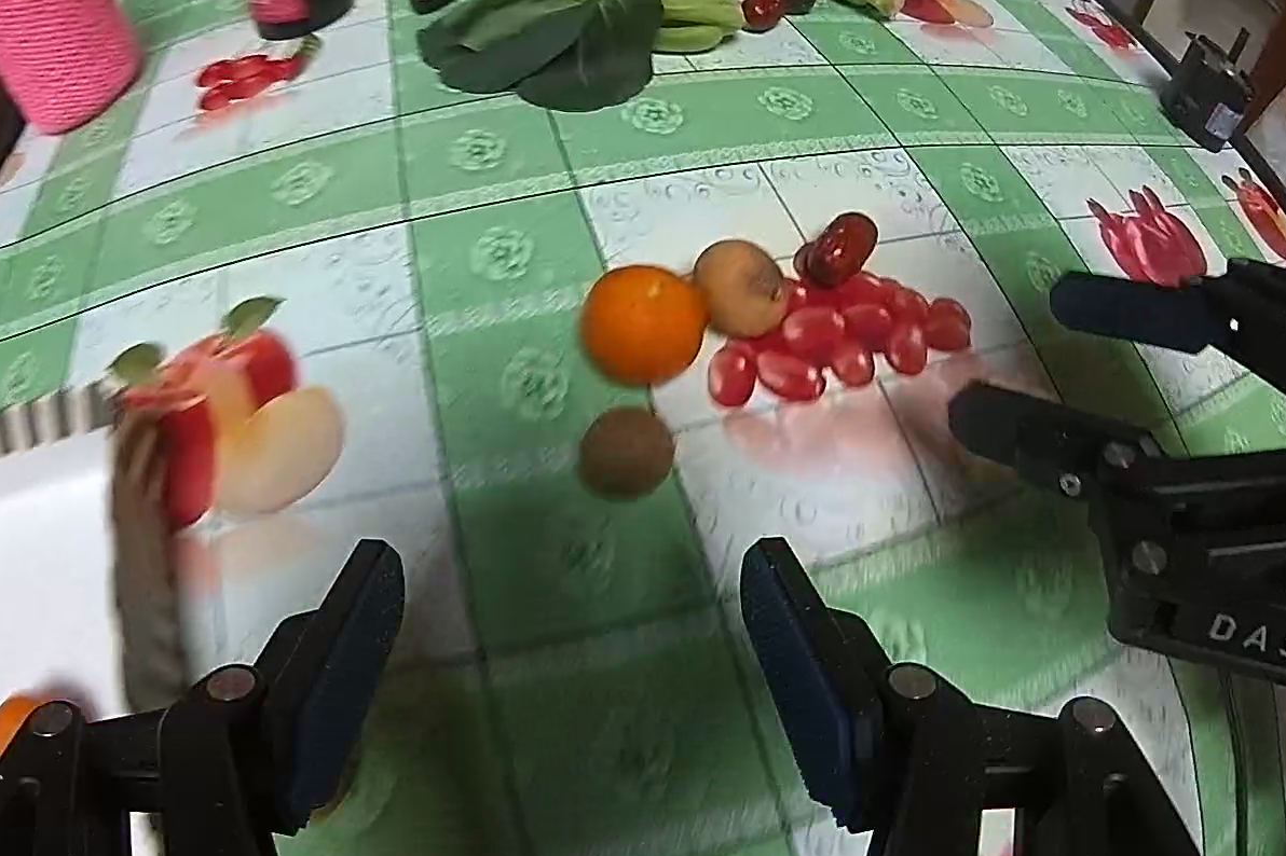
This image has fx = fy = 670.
The nearer to the camera, of the brown fruit and the tablecloth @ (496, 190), is the brown fruit.
The kiwi and the red date differ in depth, and the closer of them is the kiwi.
The real width of the kiwi is roughly 23 millimeters.
